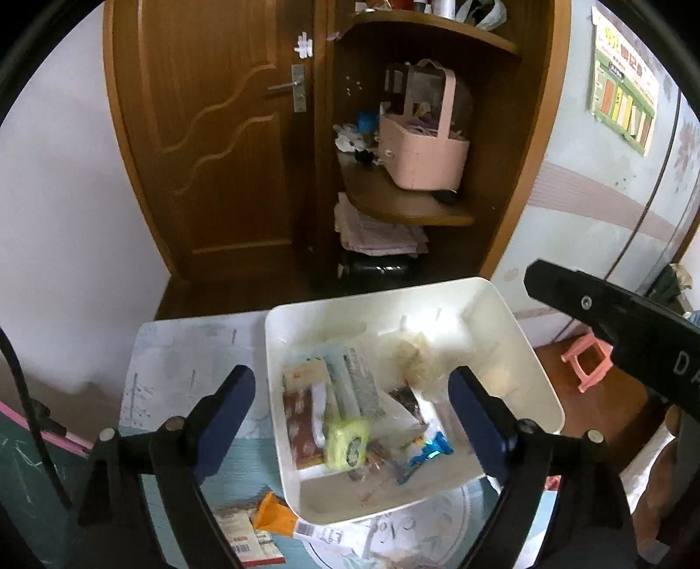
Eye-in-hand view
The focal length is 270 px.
Question: In the actual world, the surface at x=362, y=241 is how far from the surface at x=342, y=103? Report lengths in mm. A rough figure will do.
Answer: Around 516 mm.

Question: Estimate the distance from the camera to the surface at x=256, y=275. Report lengths in mm. A rough figure will do.
Answer: Around 1367 mm.

Question: Say whether the surface at x=362, y=241 is located less than 2000 mm from the camera that shot this.
Answer: Yes.

Question: which is nearer, the surface at x=153, y=377 or the surface at x=288, y=102
Answer: The surface at x=153, y=377.

